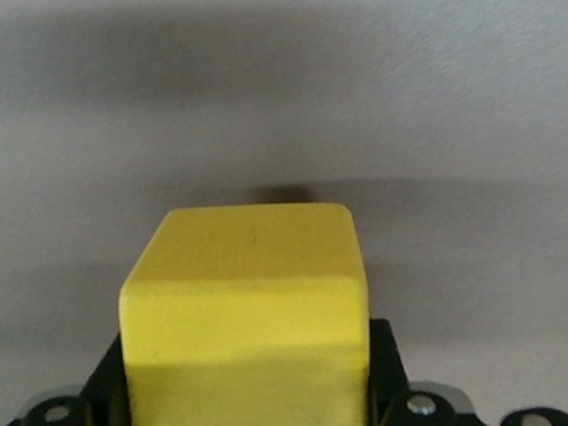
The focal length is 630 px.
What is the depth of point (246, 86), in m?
0.186
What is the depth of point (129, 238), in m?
0.192
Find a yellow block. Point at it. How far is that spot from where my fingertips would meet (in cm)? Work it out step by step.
Where the fingertips would meet: pixel (256, 349), depth ≈ 16.4 cm
Yellow block: pixel (246, 305), depth ≈ 12.0 cm
Forward = object depth − fingertip depth = 12.0 − 16.4 = -4.4 cm
Right of the fingertips ≈ 0.1 cm
Down from the fingertips ≈ -2.5 cm
Distance = √(forward² + right² + down²) = √((-4.4)² + 0.1² + (-2.5)²) = 5.1 cm
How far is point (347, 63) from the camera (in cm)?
18.4
